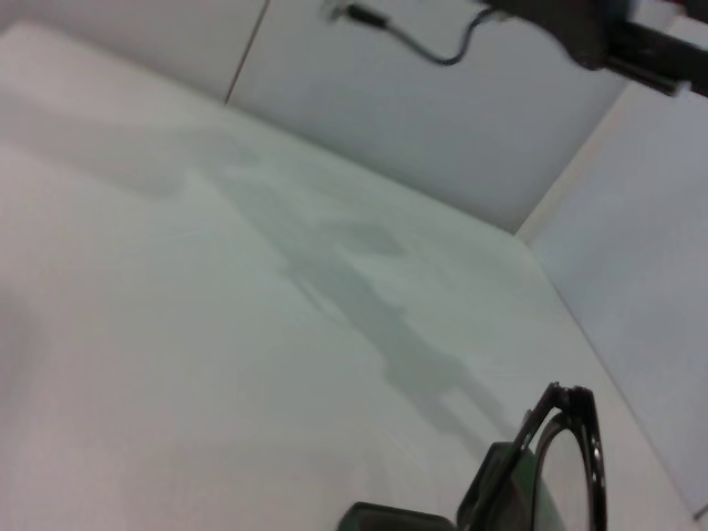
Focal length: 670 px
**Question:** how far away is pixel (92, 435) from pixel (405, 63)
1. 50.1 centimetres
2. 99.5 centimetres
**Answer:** 1

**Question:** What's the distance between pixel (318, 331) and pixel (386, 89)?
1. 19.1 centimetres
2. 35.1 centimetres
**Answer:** 2

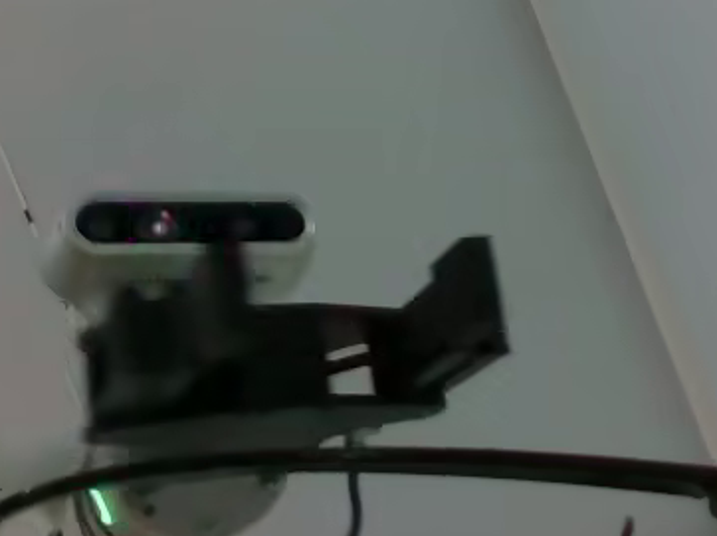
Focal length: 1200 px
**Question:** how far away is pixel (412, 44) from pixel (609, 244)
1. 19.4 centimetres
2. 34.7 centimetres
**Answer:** 1

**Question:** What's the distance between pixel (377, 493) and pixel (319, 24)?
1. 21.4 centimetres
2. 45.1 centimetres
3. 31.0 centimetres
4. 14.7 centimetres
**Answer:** 3

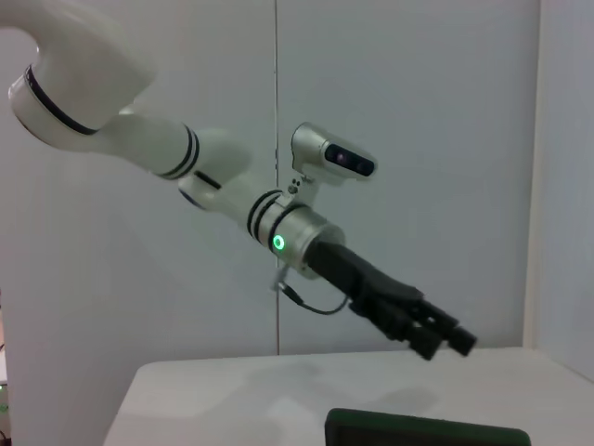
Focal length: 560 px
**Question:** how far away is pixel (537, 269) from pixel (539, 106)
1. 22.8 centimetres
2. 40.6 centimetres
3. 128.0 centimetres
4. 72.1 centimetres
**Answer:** 1

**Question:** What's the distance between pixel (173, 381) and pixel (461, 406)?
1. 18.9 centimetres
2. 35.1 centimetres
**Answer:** 2

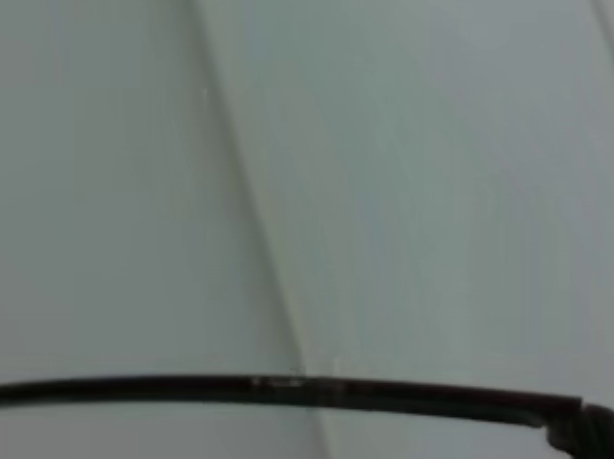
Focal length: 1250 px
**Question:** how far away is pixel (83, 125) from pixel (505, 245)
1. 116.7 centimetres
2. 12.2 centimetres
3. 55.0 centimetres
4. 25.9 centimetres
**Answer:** 4

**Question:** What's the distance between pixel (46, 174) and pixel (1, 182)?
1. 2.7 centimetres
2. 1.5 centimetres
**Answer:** 1

